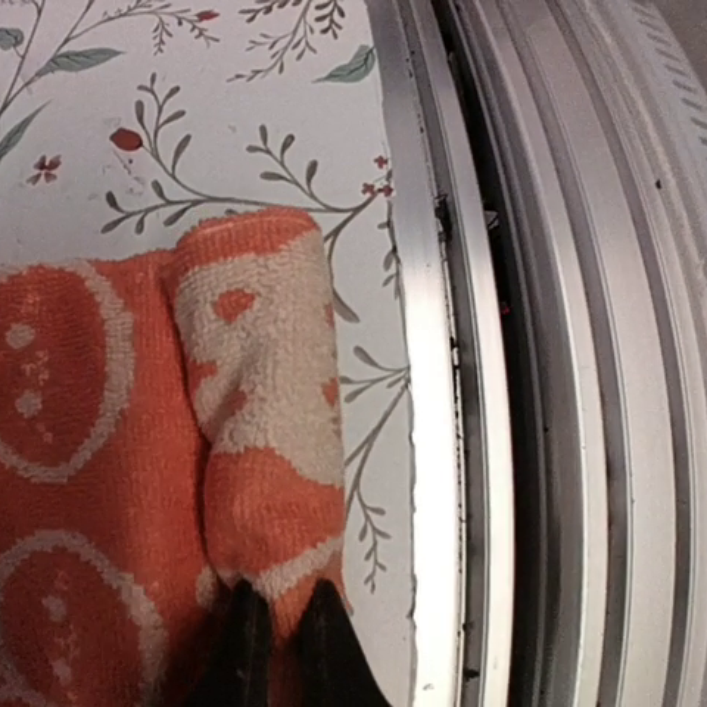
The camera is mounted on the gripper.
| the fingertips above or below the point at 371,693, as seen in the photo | above |
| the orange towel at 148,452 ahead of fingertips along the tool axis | 0.016 m |
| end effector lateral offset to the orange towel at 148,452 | left 0.027 m |
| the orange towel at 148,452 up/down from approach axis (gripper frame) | up 0.026 m |
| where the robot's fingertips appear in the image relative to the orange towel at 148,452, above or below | below |
